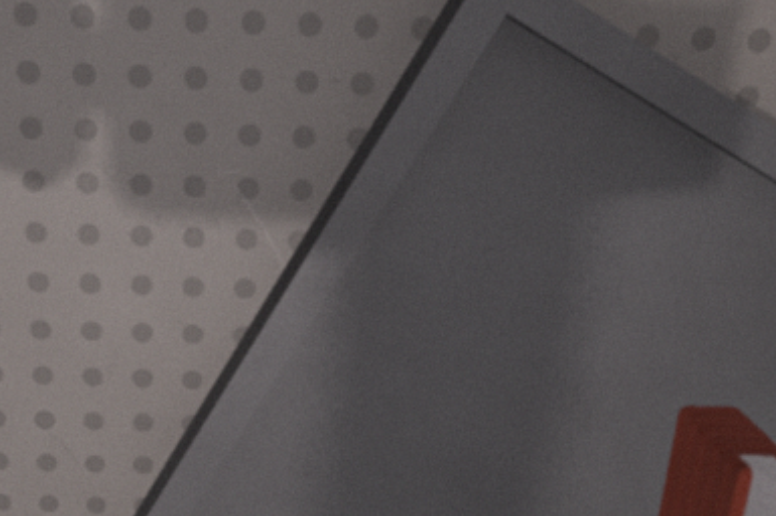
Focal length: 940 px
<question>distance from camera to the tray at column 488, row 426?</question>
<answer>213 mm</answer>
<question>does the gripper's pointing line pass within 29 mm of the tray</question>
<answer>no</answer>
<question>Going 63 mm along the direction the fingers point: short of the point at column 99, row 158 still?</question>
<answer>yes</answer>
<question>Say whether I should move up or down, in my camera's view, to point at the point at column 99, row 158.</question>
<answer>up</answer>
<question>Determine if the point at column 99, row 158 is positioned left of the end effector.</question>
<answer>yes</answer>
